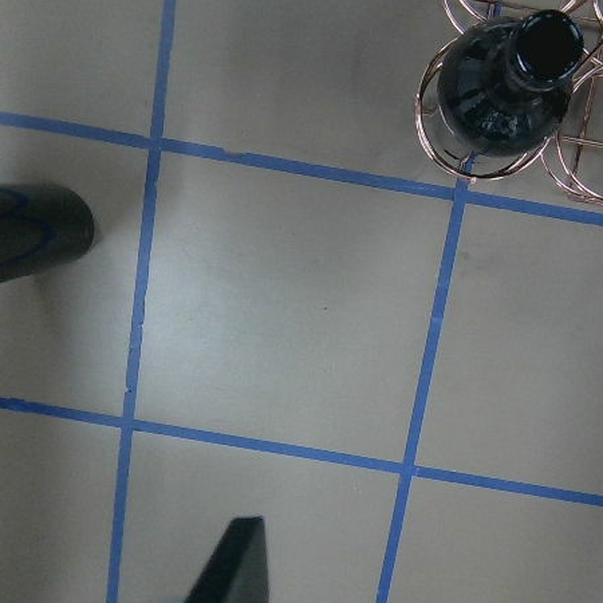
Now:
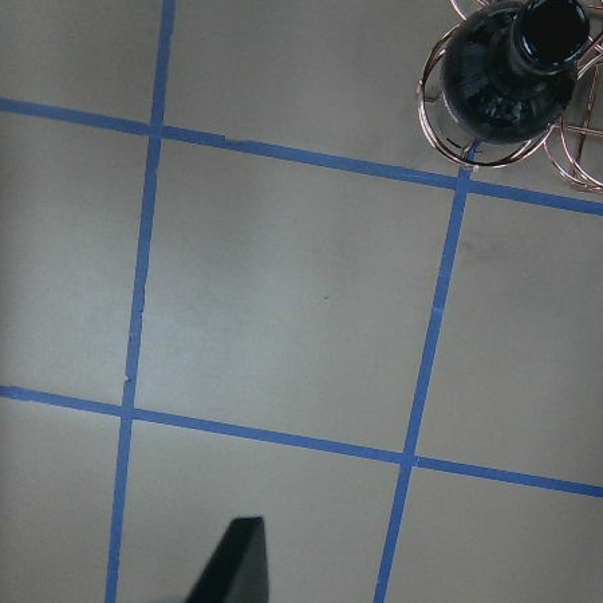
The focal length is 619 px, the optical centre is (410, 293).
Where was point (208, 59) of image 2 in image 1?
[207, 73]
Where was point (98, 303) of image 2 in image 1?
[98, 315]
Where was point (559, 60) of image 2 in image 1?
[553, 78]
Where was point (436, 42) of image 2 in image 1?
[433, 55]
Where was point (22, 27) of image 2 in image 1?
[22, 42]
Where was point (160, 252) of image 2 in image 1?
[159, 264]
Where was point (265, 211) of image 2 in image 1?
[265, 222]
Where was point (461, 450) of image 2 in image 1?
[461, 460]
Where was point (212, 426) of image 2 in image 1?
[212, 437]
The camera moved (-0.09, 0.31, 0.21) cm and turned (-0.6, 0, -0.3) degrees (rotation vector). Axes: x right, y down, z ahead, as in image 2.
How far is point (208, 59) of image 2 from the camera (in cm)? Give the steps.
In image 1: (207, 73)
Lens distortion: small
Without the rotation = (207, 73) rotated by (0.6, 0, 0.3) degrees = (207, 65)
Shift in y = 65 − 59 = 6 px, too small to triangulate
Depth ≈ 47.1 cm
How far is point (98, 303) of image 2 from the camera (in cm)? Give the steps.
In image 1: (98, 315)
Lens distortion: small
Without the rotation = (98, 315) rotated by (0.6, 0, 0.3) degrees = (98, 307)
Shift in y = 307 − 303 = 4 px, too small to triangulate
Depth ≈ 51.0 cm
